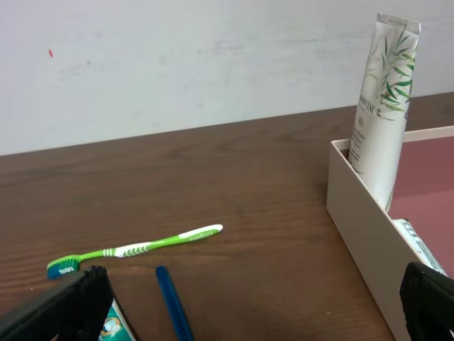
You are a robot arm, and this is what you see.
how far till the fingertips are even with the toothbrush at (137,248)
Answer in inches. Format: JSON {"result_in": 7.5}
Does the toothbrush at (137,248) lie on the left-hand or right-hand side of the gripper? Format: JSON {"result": "left"}
